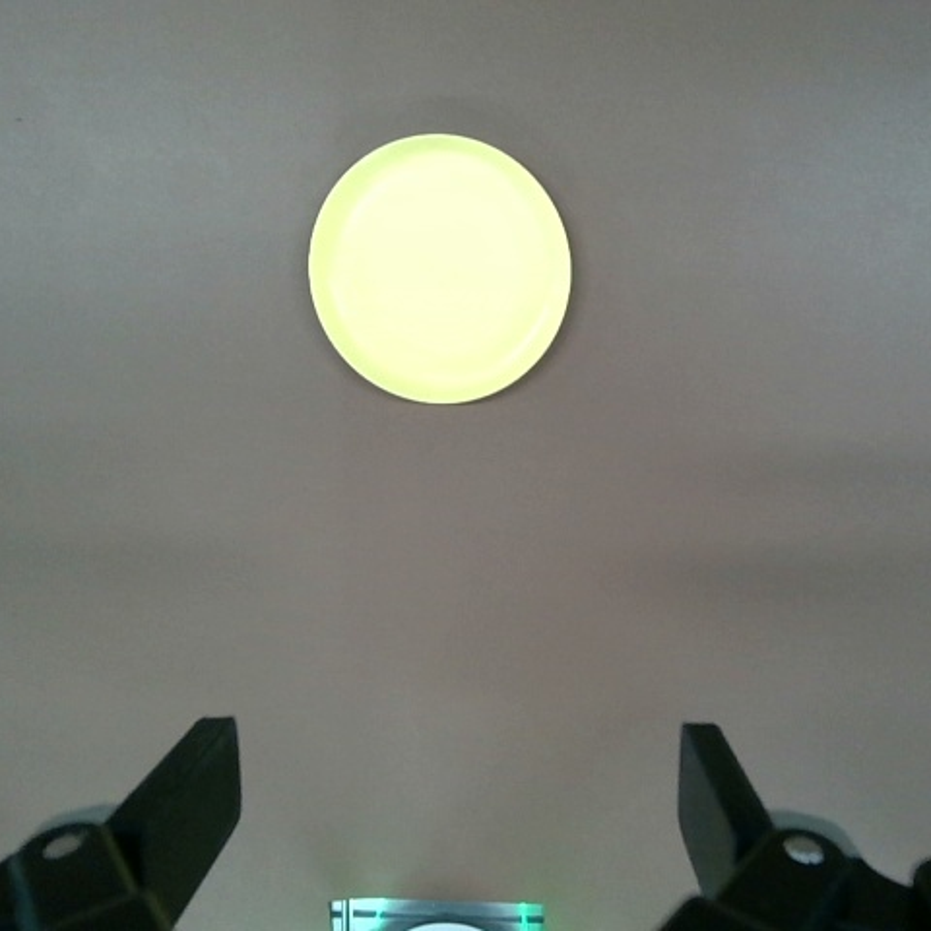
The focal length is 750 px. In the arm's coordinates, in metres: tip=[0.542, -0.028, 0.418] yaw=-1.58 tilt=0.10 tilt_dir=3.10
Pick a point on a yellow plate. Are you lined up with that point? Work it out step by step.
Yellow plate: pixel (441, 266)
Where the gripper would land: (499, 426)
Offset right in the image ≈ -0.040 m
Offset up in the image ≈ 0.118 m
Image right, in the arm's axes = (cos(yaw), sin(yaw)) = (cos(-1.58), sin(-1.58)) = (-0.009, -1.000)
Image up, in the arm's axes = (-sin(yaw), cos(yaw)) = (1.000, -0.009)
Move = offset right · image right + offset up · image up = -0.040 · (-0.009, -1.000) + 0.118 · (1.000, -0.009) = (0.118, 0.039) m
New position = tip + move = (0.542, -0.028) + (0.118, 0.039) = (0.660, 0.011) m
Length of the move = √(0.118² + 0.039²) = 0.124 m
Lined up (within 0.02 m)? 0.124 ≥ 0.02, so no
